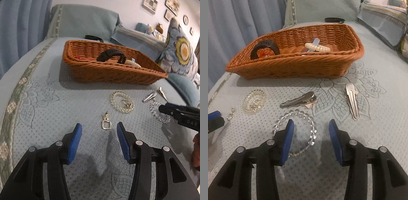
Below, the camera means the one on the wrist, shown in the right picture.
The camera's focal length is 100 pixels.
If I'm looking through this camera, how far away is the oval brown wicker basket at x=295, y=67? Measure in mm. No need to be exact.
Approx. 160mm
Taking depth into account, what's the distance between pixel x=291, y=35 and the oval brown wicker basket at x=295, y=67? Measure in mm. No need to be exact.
Approx. 175mm
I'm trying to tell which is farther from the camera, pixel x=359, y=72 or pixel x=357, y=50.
Pixel x=359, y=72
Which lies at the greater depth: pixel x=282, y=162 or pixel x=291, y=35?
Pixel x=291, y=35
